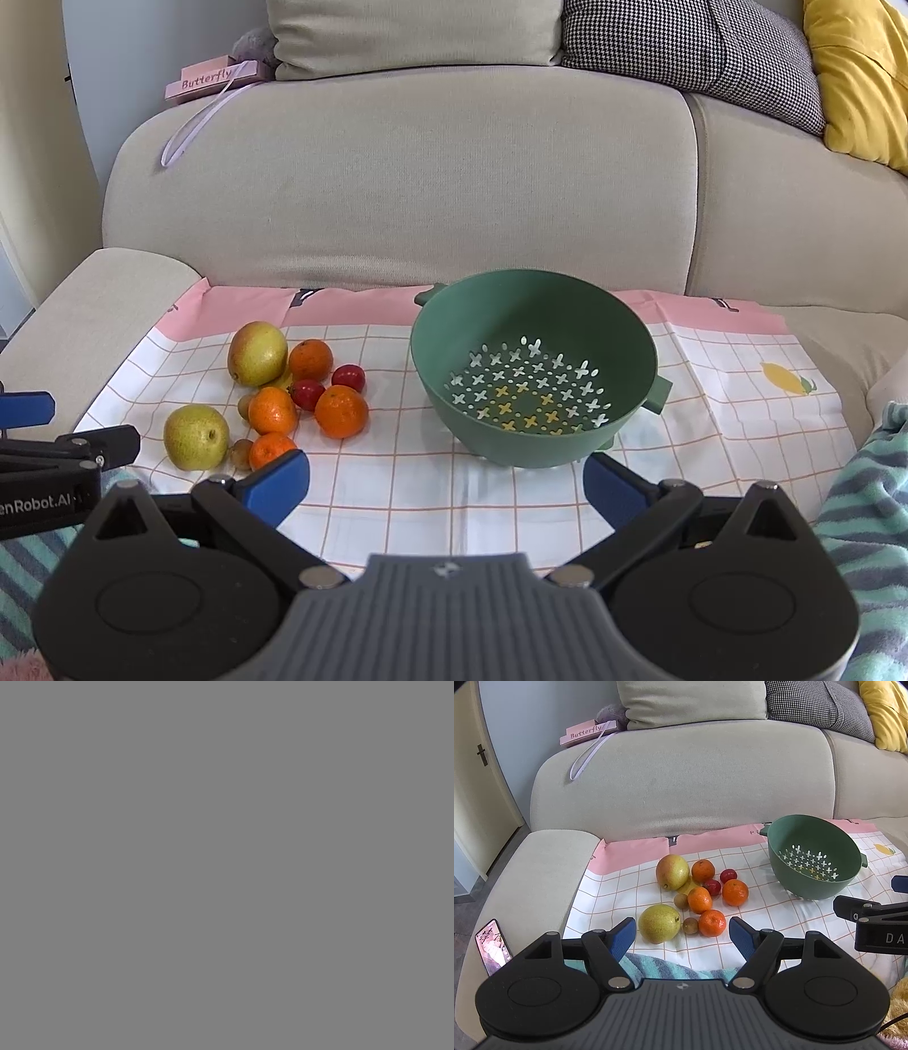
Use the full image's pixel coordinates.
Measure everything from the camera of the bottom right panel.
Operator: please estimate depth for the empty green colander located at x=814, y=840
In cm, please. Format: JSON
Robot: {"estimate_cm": 40.5}
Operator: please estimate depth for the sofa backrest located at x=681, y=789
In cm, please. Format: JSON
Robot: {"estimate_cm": 51.1}
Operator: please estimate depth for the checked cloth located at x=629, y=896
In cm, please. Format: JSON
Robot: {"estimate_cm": 40.7}
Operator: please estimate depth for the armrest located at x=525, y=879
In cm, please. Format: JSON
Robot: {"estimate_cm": 39.2}
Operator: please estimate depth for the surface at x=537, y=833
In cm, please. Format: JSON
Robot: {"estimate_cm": 52.1}
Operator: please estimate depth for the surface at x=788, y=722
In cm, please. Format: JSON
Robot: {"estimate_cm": 47.9}
